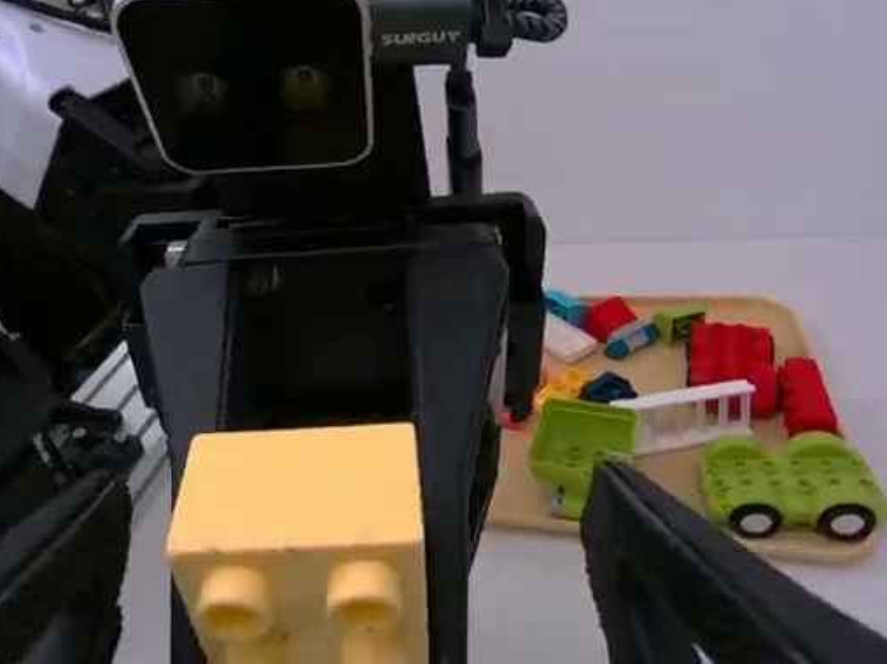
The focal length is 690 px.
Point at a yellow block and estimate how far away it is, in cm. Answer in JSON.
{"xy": [294, 533], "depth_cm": 8.2}
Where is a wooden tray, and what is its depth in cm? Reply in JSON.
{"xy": [656, 367], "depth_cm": 56.4}
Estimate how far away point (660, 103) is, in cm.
67.2
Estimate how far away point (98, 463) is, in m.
0.523
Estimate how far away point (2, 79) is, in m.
0.245
